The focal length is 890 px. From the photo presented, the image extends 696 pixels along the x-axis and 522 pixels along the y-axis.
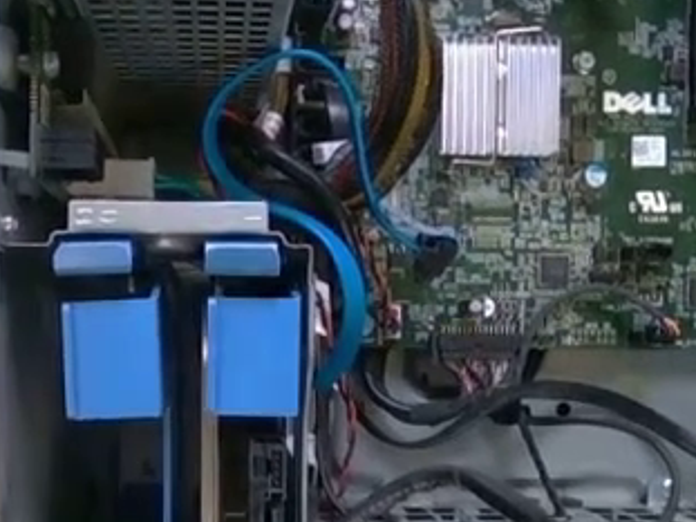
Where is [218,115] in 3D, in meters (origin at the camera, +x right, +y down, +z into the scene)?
(-0.037, -0.040, 0.253)

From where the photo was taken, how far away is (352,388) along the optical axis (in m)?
0.335

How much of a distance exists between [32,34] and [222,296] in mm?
79

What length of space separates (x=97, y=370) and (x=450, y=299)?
0.588 feet

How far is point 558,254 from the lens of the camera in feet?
1.141

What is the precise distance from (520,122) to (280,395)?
7.36 inches

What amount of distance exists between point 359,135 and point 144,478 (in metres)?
0.157

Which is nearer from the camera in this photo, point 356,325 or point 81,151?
point 81,151

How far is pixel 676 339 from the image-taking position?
0.354 m

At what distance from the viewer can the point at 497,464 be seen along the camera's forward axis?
350 mm

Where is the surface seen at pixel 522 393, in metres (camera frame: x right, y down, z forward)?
(0.064, 0.049, 0.335)

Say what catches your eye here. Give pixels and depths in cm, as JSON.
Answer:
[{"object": "disk", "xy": [262, 505], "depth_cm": 19.6}]

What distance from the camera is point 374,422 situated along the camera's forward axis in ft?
1.116

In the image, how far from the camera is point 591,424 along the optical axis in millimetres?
357

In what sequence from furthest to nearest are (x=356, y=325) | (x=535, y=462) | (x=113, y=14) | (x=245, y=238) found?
(x=535, y=462), (x=356, y=325), (x=113, y=14), (x=245, y=238)

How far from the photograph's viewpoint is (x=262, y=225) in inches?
7.74

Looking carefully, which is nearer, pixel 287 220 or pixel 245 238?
pixel 245 238

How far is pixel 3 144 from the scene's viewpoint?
0.644ft
